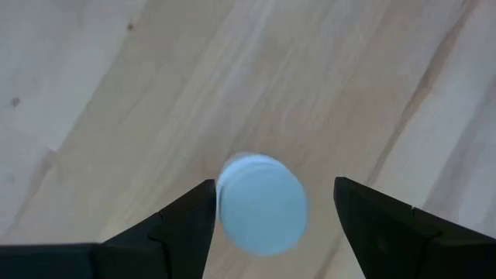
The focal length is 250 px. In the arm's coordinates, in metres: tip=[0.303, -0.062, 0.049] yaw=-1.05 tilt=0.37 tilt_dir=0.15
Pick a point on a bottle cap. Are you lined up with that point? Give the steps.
Bottle cap: pixel (262, 203)
Spot straight below the gripper: (273, 186)
Gap right in the image ≈ -0.007 m
Gap up in the image ≈ -0.004 m
Image right, in the arm's axes = (cos(yaw), sin(yaw)) = (cos(-1.05), sin(-1.05)) = (0.498, -0.867)
Image up, in the arm's axes = (-sin(yaw), cos(yaw)) = (0.867, 0.498)
Move = gap right · image right + gap up · image up = -0.007 · (0.498, -0.867) + (-0.004) · (0.867, 0.498) = (-0.007, 0.004) m
Goal = tip + move = (0.303, -0.062) + (-0.007, 0.004) = (0.296, -0.058) m
Length of the move = √((-0.007)² + 0.004²) = 0.008 m
Lined up (within 0.02 m)? 0.008 < 0.02, so yes
